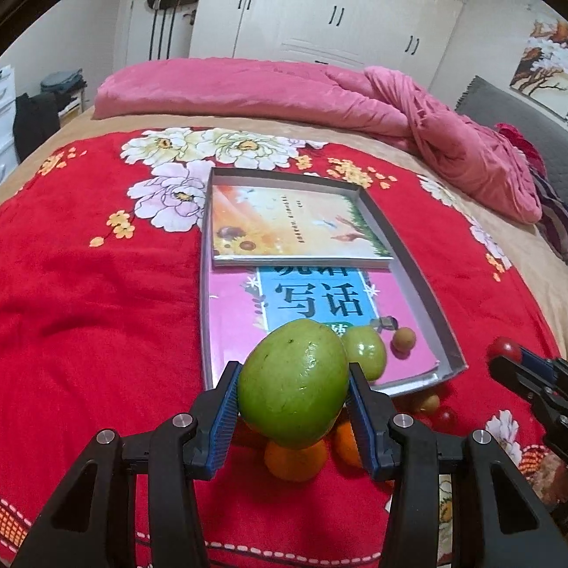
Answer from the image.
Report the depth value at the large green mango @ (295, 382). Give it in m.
Roughly 0.090 m
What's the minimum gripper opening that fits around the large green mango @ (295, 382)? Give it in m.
Roughly 0.042 m
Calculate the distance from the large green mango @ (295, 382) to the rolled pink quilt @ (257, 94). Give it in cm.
Roughly 70.8 cm
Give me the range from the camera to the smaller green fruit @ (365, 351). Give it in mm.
Roughly 192 mm
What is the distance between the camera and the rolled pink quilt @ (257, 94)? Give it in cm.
Roughly 53.1 cm
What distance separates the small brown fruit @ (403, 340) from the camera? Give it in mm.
Roughly 233 mm
